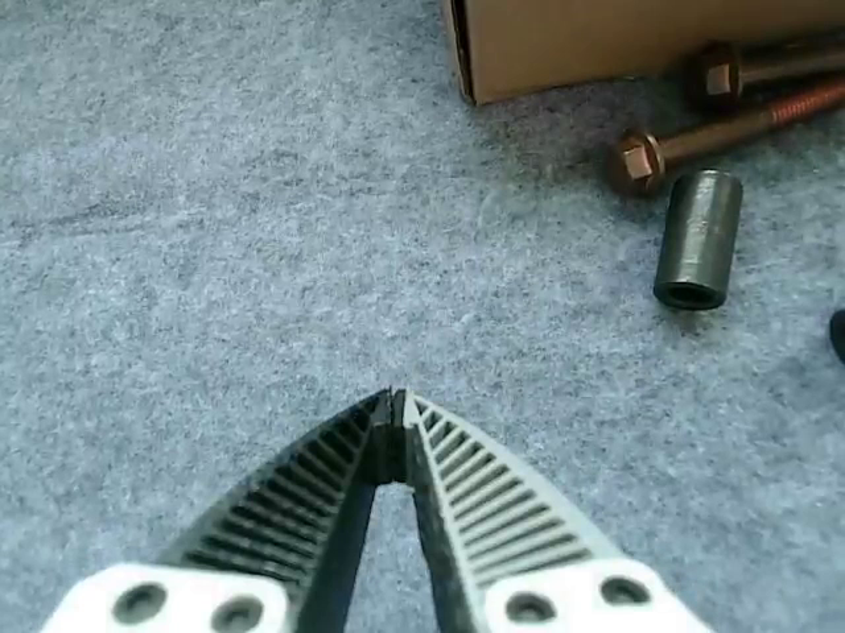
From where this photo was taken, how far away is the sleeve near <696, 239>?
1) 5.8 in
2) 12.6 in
1
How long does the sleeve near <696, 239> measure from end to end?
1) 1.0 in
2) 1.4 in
2
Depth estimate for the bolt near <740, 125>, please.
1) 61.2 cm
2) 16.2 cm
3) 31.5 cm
2
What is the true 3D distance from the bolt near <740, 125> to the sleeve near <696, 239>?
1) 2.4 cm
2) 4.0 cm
2
